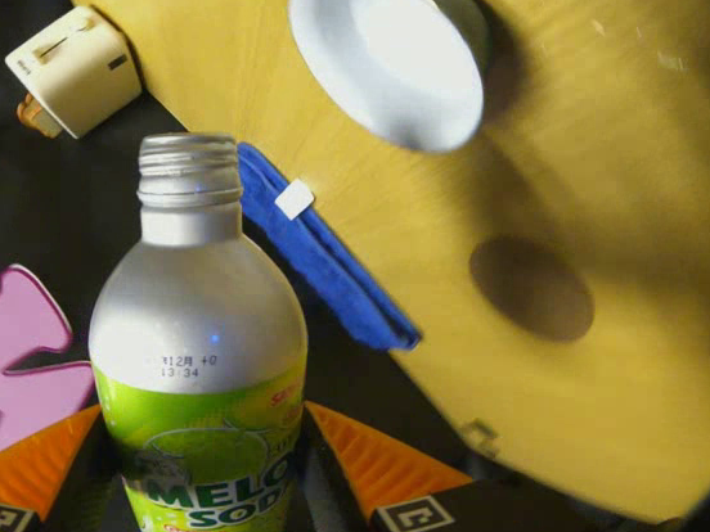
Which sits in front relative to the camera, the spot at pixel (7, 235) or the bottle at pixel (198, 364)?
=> The bottle at pixel (198, 364).
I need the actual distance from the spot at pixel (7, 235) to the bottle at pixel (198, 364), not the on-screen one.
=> Approx. 19.7 inches.
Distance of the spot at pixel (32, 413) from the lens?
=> Approx. 14.0 inches.
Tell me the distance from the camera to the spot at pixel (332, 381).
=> Approx. 20.4 inches.
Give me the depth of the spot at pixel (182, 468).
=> Approx. 3.7 inches.
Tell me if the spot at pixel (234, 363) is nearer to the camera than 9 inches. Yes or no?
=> Yes.
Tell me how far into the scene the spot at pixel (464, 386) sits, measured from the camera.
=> Approx. 17.3 inches.
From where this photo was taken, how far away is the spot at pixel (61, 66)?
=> Approx. 13.3 inches.
